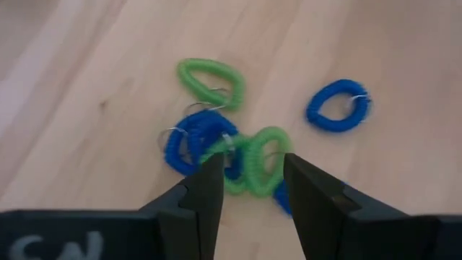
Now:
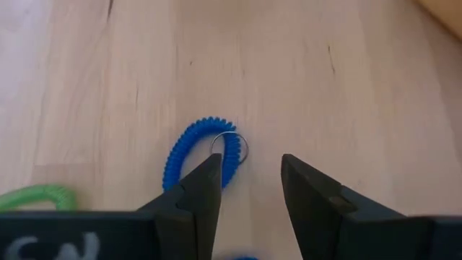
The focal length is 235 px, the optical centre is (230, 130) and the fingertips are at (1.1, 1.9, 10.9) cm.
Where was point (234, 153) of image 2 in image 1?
[360, 115]
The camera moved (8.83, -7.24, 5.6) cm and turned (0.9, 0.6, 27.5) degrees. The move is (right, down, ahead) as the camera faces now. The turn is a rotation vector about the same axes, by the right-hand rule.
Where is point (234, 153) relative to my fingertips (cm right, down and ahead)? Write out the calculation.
Match in image 1: (360, 115)
Lens distortion: small
Corrected for the turn = (360, 115) rotated by (-0.9, -0.6, -27.5) degrees = (336, 61)
Shift in x = 336 - 234 = 102 px
Pixels from centre = 336 - 230 = 106 px
Depth = (focal length * move right - pixels from centre * move ahead) / shift = (235 * 8.83 - 106 * 5.6) / 102 = (2075.05 - 593.6) / 102 = 1481.45 / 102 = 14.5 cm
Right of the camera = (x - centre x) * depth / focal length = (234 - 230) * 14.5 / 235 = 0.2 cm
Down from the camera = (y - centre y) * depth / focal length = (153 - 130) * 14.5 / 235 = 1.4 cm
From the fingertips = (right, down, depth) - fingertips = (0.2, 1.4, 14.5) - (1.1, 1.9, 10.9) = (-0.9, -0.5, 3.6) cm
Between the fingers? no
